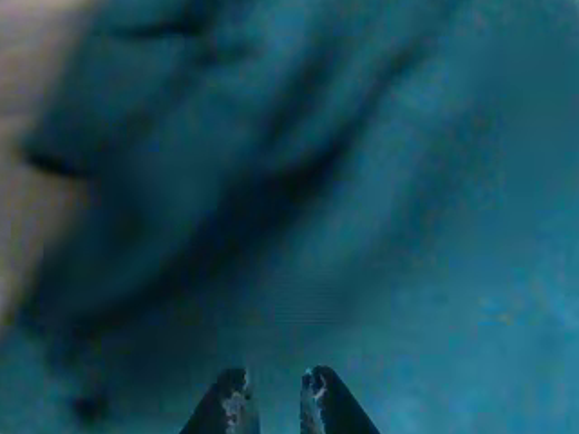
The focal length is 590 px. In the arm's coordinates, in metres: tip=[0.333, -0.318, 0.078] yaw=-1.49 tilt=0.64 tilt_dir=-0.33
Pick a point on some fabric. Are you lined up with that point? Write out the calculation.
Fabric: pixel (433, 199)
Where the gripper would land if lowered straight down: (203, 340)
Offset right in the picture ≈ 0.069 m
Offset up in the picture ≈ 0.042 m
Picture right, in the arm's axes = (cos(yaw), sin(yaw)) = (cos(-1.49), sin(-1.49)) = (0.081, -0.997)
Picture up, in the arm's axes = (-sin(yaw), cos(yaw)) = (0.997, 0.081)
Move = offset right · picture right + offset up · picture up = 0.069 · (0.081, -0.997) + 0.042 · (0.997, 0.081) = (0.047, -0.065) m
Goal = tip + move = (0.333, -0.318) + (0.047, -0.065) = (0.380, -0.383) m
Distance to move = √(0.047² + (-0.065)²) = 0.080 m
Lined up (within 0.02 m)? 0.080 ≥ 0.02, so no
